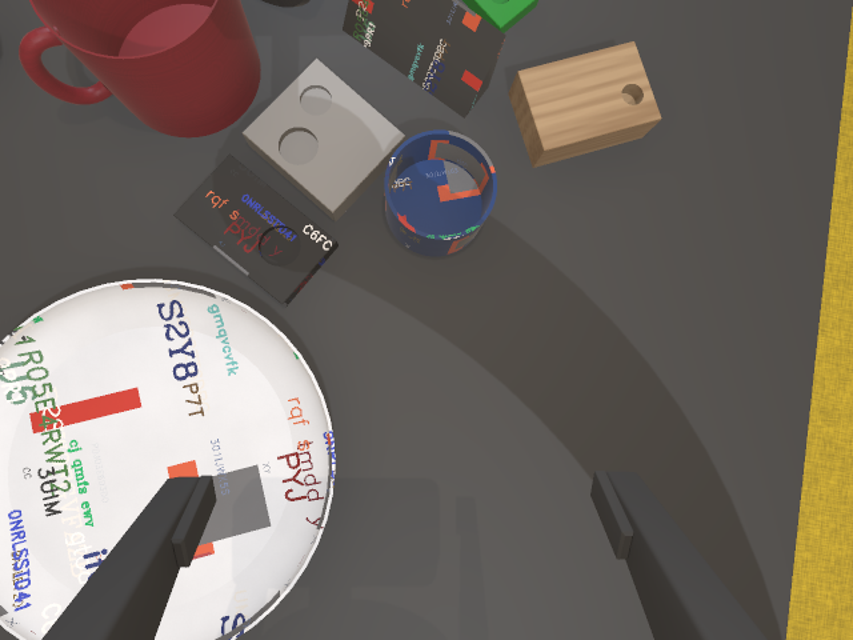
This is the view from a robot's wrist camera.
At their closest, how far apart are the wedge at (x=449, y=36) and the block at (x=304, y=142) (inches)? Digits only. 1.4
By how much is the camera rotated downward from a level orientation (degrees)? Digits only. 83
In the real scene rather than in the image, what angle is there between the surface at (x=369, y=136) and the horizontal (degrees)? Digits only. 0
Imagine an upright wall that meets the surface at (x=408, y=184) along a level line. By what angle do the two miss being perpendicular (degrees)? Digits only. 0
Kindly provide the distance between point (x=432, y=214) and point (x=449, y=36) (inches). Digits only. 4.3
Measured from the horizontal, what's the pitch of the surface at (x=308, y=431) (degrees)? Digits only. 24
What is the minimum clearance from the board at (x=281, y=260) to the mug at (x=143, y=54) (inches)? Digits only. 0.9
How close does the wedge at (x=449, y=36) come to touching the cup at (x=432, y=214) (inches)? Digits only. 1.3
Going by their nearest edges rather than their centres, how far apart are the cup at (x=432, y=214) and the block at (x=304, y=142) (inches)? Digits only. 0.4
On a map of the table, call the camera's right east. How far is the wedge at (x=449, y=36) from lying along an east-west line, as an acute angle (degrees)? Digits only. 36
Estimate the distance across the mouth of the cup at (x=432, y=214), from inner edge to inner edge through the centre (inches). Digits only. 2.4
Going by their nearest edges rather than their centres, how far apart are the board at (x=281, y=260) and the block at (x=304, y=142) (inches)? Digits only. 0.4
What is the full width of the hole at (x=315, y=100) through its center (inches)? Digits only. 0.8
